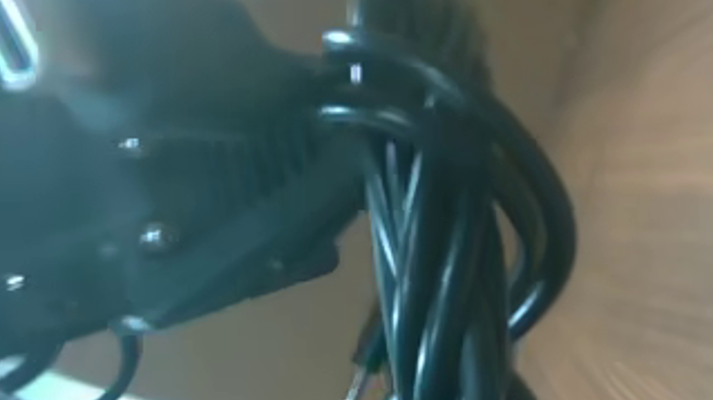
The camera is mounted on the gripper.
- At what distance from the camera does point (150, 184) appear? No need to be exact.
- 16 centimetres
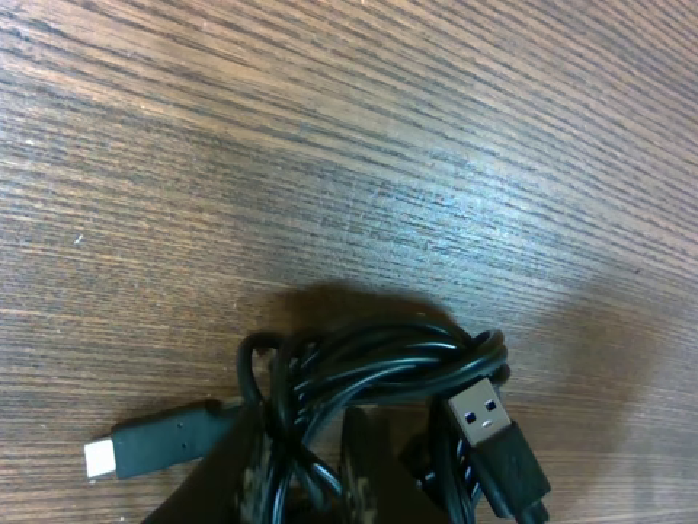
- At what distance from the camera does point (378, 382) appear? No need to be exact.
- 11 centimetres
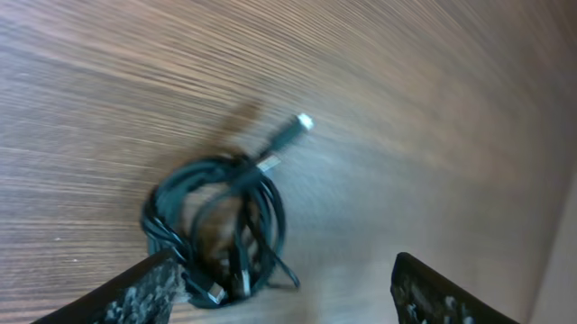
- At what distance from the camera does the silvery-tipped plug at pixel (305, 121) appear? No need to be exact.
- 19 centimetres
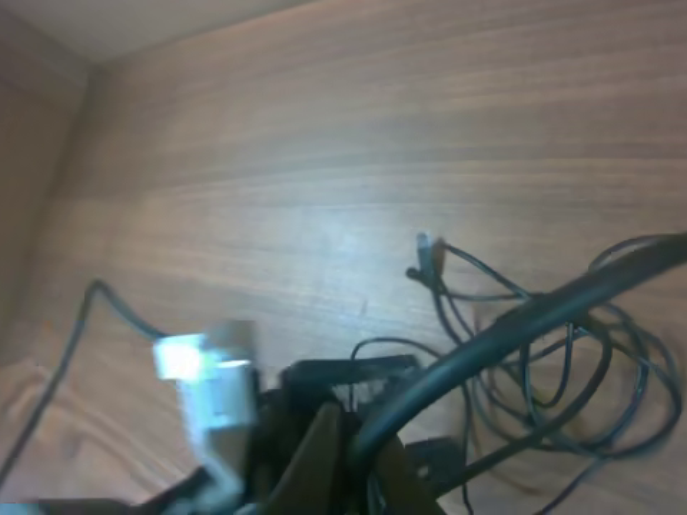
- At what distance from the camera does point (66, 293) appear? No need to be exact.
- 74 centimetres
